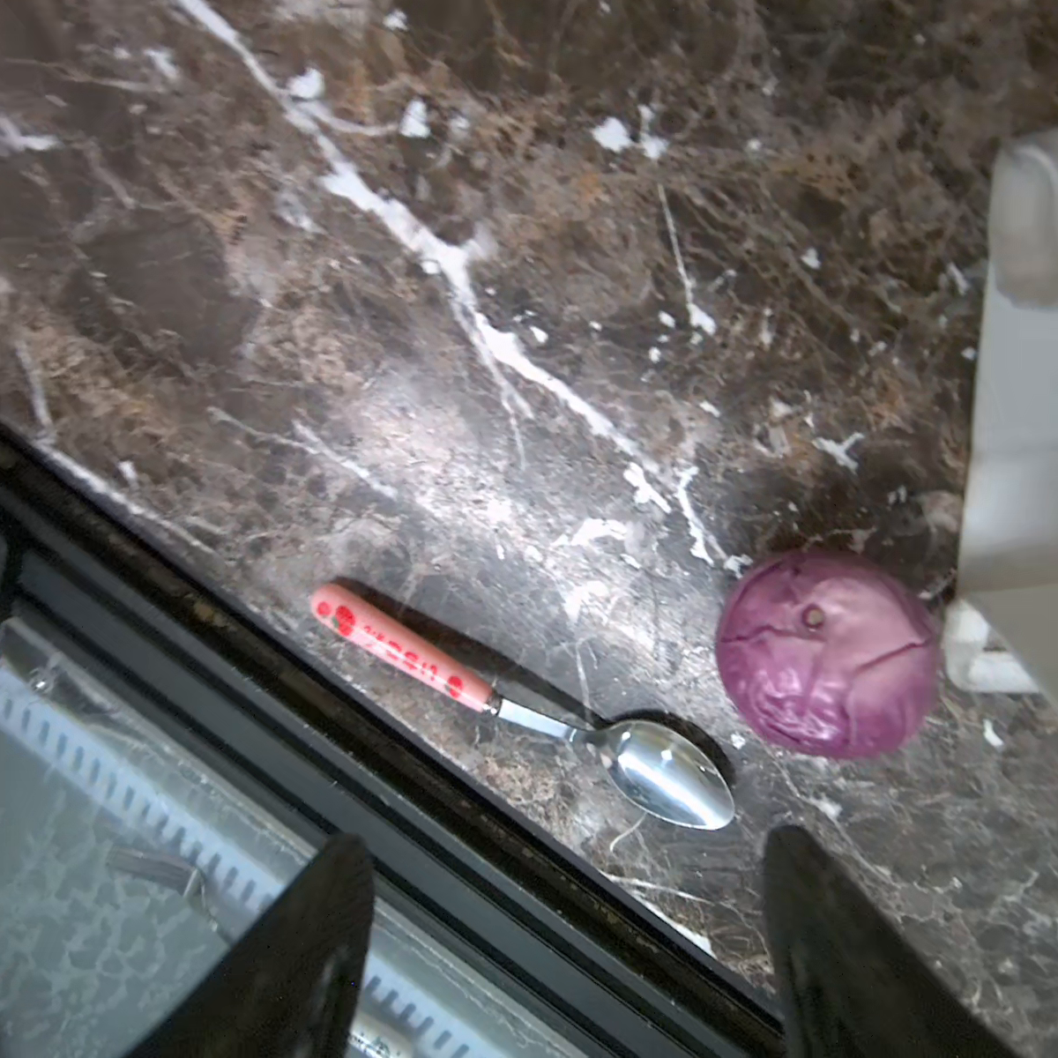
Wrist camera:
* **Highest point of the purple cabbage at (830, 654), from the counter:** 5 centimeters
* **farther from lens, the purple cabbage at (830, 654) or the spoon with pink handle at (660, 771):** the spoon with pink handle
